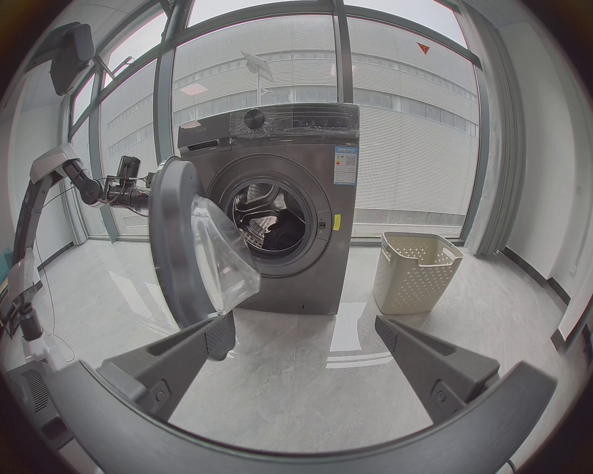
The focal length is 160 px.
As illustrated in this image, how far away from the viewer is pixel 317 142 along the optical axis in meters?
0.405

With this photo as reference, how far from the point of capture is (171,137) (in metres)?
1.047

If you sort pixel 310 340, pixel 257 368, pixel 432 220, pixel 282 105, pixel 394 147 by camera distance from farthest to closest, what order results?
pixel 432 220 > pixel 394 147 > pixel 310 340 > pixel 257 368 > pixel 282 105

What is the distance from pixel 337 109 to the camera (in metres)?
0.358

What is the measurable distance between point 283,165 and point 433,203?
1.385 meters

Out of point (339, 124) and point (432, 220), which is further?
point (432, 220)

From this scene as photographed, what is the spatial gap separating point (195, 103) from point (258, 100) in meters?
0.557

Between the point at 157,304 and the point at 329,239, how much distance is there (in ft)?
3.374

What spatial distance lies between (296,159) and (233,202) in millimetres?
254

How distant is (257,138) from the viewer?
1.336 feet

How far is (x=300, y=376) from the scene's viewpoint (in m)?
0.465

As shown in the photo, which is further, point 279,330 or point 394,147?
point 394,147

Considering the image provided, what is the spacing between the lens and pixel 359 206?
46.53 inches

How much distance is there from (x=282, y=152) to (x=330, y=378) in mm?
771

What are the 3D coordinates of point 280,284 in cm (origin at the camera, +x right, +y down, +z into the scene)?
(-6.7, 19.6, 64.1)

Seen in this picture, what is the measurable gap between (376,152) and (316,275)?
38.25 inches

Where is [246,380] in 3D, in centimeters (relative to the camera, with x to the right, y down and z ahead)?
(-18.2, 52.5, 44.1)

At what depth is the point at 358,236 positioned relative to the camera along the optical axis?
1303 mm

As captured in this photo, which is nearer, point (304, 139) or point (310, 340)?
point (304, 139)

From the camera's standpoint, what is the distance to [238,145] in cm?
42.2

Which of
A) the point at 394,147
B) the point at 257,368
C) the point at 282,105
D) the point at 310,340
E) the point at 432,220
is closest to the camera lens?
the point at 282,105

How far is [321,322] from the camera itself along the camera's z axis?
2.260ft

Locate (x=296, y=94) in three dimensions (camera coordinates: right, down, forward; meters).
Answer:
(-0.007, -1.010, 0.908)
